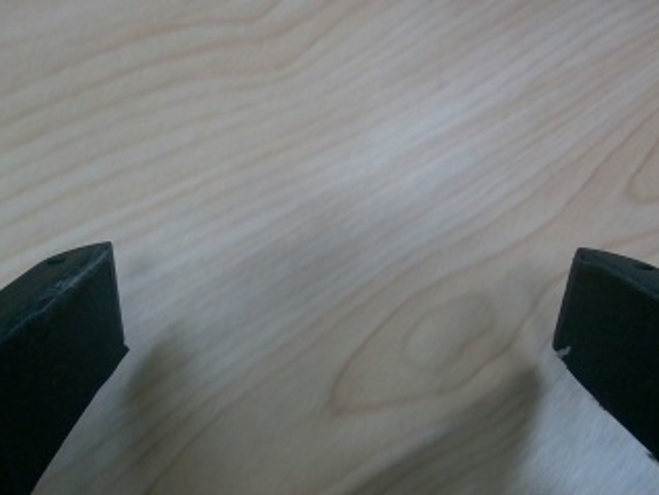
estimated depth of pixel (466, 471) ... 9.5 centimetres
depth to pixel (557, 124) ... 13.8 centimetres
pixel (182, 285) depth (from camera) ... 10.9 centimetres
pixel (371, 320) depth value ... 10.8 centimetres
